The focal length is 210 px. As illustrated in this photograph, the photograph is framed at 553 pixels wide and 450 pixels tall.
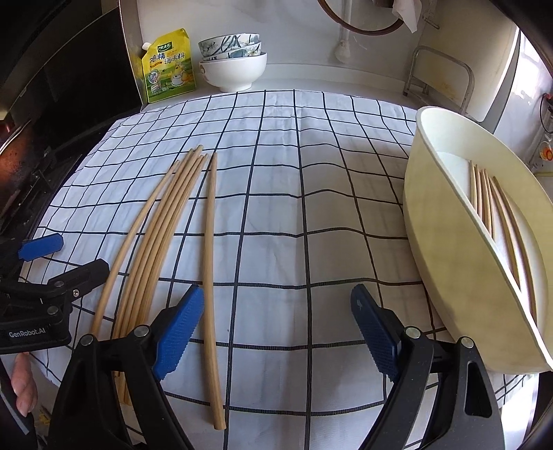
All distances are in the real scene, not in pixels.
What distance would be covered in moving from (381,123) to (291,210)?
241mm

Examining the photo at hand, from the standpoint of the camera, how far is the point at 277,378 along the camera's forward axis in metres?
0.101

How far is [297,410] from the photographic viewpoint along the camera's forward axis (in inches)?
3.43

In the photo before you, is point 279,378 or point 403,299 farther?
point 403,299

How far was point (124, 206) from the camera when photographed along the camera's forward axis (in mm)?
178

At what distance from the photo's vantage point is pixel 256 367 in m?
0.105

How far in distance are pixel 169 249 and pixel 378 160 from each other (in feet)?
0.754

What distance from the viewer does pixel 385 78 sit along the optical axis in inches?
15.13

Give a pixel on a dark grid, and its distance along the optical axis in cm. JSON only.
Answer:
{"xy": [311, 215], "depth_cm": 16.2}

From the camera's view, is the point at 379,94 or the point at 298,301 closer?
the point at 298,301

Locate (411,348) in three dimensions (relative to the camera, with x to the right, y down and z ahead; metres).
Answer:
(0.050, 0.042, 0.060)

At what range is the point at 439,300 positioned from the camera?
0.340 feet

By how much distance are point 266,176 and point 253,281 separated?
10.1cm

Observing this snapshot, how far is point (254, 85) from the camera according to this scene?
37.2 centimetres

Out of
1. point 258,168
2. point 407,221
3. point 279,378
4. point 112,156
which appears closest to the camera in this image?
point 279,378

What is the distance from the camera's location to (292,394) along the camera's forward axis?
0.094m

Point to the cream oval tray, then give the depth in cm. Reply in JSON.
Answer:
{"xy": [449, 263], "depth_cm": 8.8}

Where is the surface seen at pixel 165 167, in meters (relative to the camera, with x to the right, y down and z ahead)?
(-0.129, -0.078, 0.209)

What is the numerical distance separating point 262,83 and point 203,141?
26.6 centimetres
